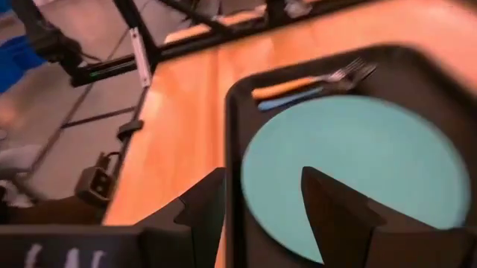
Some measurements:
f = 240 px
how much further forward from the fingertips to the fork at (262, 93)
Answer: 338 millimetres
